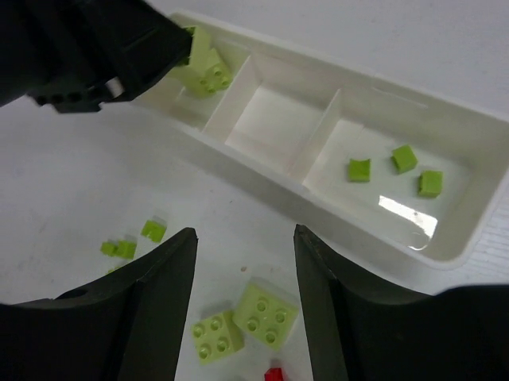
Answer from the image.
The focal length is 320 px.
> Judging by the camera image, is 'the gripper is not to the left of the square lime brick at (x=403, y=156)' true or false?
1: false
2: true
1
> If the lime green lego at (x=218, y=337) slid steadily rightward across the picture while the square lime brick at (x=403, y=156) stayed put, would their side-to-side gap shrink at first?
1: yes
2: no
1
> Reading the photo as a north-up map, which of the lime green lego at (x=218, y=337) or the square lime brick at (x=403, y=156) would you reach first when walking in from its northern edge?
1: the square lime brick
2: the lime green lego
1
> If the aim is to nudge the green brick at (x=430, y=180) so it ends up nearer the lime green lego at (x=218, y=337), should the gripper contact the green brick at (x=430, y=180) on its right or left side from the camera's perspective?
1: right
2: left
1
> To protect a centred gripper from the green brick at (x=430, y=180), on which side should a bumper pad go, left or right?
1: right
2: left
1
